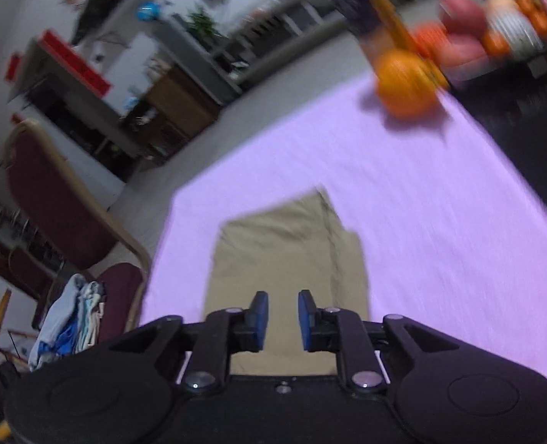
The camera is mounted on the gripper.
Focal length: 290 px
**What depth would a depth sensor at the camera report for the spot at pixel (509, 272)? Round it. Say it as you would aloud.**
Eight inches.

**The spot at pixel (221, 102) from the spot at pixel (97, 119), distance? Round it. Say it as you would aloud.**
Ninety-four inches.

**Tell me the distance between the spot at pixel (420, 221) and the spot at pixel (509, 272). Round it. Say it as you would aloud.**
Five inches.

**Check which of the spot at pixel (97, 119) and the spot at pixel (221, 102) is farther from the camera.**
The spot at pixel (97, 119).

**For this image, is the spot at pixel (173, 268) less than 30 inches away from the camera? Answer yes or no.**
Yes.

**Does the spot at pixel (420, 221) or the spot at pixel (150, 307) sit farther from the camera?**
The spot at pixel (150, 307).

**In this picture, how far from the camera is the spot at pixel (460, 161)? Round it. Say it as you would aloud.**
Twelve inches.

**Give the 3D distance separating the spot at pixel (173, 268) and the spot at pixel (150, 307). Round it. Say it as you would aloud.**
Four inches.

